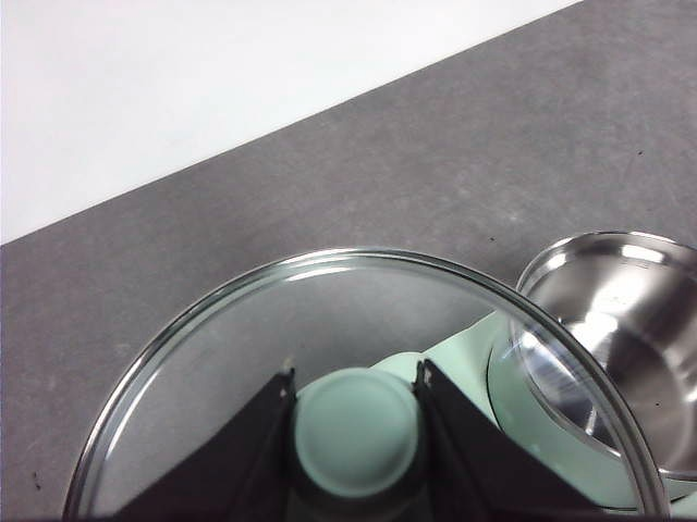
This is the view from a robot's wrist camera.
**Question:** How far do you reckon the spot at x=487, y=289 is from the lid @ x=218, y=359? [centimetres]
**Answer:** Looks like 9.7 centimetres.

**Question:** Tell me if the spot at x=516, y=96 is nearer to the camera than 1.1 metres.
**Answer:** yes

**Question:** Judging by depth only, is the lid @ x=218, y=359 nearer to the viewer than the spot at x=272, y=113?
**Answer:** yes

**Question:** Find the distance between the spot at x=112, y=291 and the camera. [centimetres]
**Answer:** Roughly 50.3 centimetres.

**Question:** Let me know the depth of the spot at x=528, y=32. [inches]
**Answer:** Somewhere near 29.0 inches.

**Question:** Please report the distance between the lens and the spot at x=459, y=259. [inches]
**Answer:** Maybe 19.6 inches.

